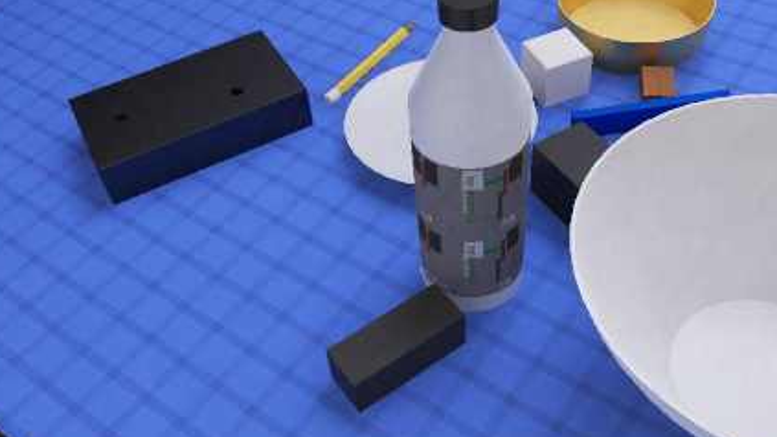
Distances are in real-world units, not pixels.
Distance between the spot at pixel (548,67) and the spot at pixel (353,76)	0.163 metres
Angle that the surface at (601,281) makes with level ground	61 degrees
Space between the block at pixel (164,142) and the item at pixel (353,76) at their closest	0.018 metres
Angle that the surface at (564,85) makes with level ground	90 degrees
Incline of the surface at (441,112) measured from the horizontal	64 degrees
